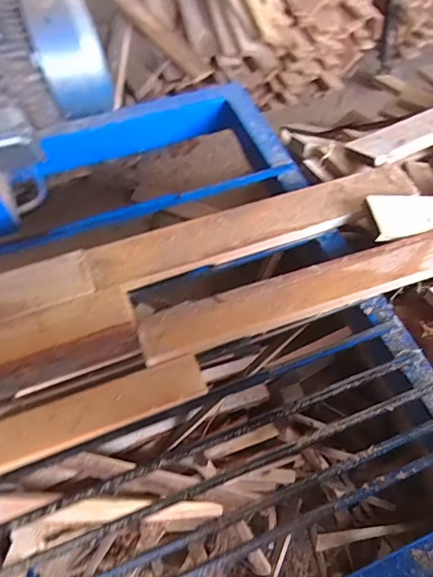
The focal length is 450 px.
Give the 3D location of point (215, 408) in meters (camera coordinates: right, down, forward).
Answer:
(0.002, 0.263, 0.957)

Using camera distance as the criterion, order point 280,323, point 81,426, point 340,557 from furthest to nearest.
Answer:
point 340,557, point 280,323, point 81,426

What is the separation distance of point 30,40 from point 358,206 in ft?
1.54

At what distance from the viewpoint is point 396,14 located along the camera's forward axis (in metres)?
1.84

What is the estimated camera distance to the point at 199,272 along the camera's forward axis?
66.6 centimetres

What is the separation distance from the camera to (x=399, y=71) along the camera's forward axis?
6.641ft

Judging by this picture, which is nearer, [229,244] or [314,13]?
[229,244]

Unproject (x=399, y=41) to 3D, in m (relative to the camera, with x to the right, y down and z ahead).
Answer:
(0.752, -0.956, 1.937)

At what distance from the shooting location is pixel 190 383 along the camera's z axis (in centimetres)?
54.7

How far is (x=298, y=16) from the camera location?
172.3 centimetres

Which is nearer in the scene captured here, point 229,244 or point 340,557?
point 229,244

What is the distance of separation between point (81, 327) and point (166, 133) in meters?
0.46

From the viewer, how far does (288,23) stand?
169.8cm

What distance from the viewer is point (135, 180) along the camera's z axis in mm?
2050

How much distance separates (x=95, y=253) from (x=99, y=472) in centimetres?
47.1

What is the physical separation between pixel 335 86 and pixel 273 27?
35.0 cm

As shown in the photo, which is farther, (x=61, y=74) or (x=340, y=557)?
(x=340, y=557)

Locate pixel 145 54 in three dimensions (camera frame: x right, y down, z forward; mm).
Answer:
(-204, -732, 1749)

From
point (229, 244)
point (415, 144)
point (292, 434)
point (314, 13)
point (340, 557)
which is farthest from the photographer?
point (314, 13)

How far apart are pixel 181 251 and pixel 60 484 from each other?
552mm

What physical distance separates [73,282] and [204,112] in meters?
0.43

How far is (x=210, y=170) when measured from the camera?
2045mm

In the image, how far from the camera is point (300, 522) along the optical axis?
3.862 feet
